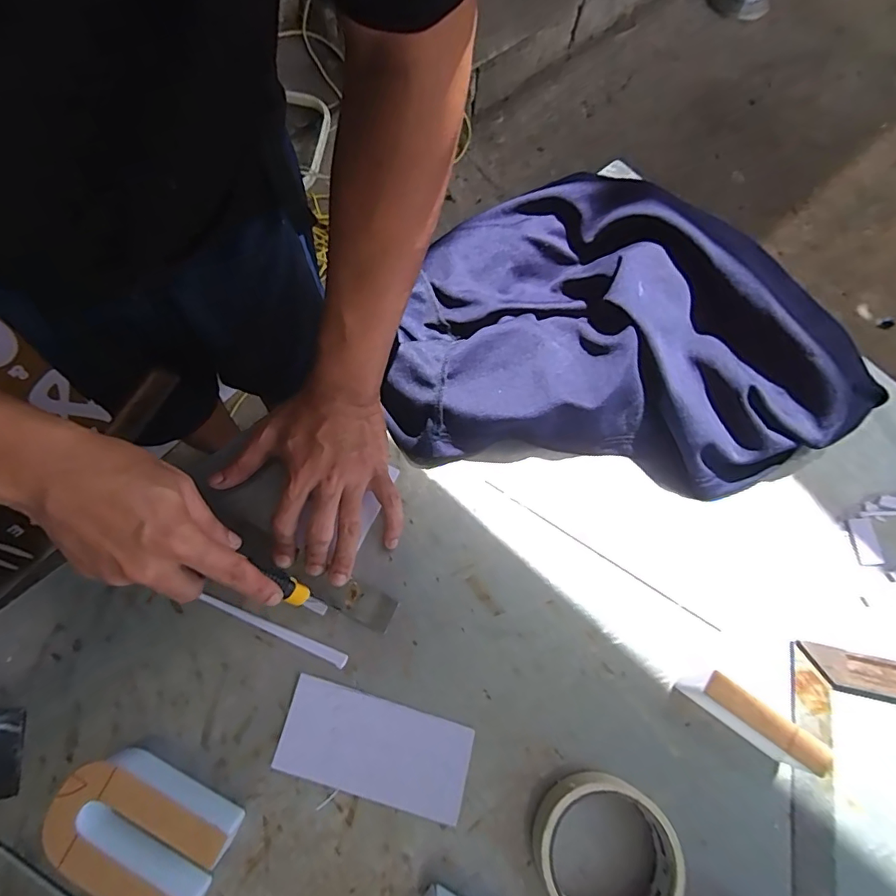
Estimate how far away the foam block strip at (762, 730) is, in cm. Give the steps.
Edge pixels: (686, 675), (829, 773)
Actual span ≈ 11.9 cm
Span in pixels = sqrt((829 - 686)^2 + (773 - 675)^2) = 173 px
Focal length ≈ 510 px
Depth = focal length * actual span / span in pixels = 510 * 11.9 / 173 = 35.1 cm
